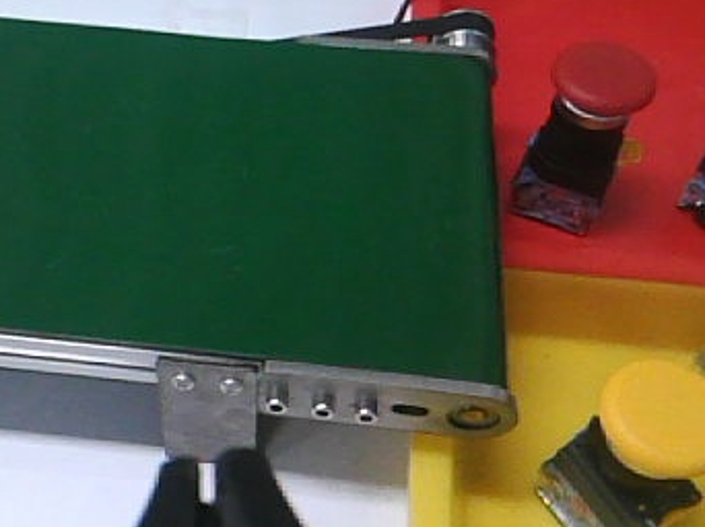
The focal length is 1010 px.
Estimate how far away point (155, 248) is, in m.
0.346
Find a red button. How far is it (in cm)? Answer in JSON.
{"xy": [602, 77], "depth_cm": 37.8}
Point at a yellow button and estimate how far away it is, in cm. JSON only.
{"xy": [666, 416], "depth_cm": 29.5}
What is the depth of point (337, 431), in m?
0.380
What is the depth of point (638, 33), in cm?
50.4
